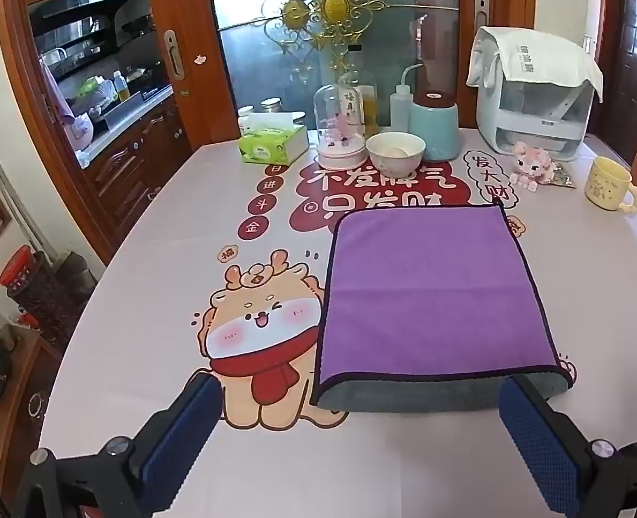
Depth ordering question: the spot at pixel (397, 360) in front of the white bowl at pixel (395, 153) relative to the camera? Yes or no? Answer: Yes
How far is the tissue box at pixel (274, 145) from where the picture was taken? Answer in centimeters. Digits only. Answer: 68.1
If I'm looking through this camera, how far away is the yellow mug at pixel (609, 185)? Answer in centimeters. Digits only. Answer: 43.8
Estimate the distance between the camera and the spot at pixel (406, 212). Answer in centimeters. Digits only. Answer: 52.9
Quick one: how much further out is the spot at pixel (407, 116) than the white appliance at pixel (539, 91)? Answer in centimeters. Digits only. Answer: 17.9
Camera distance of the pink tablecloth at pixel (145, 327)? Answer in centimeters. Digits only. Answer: 44.8
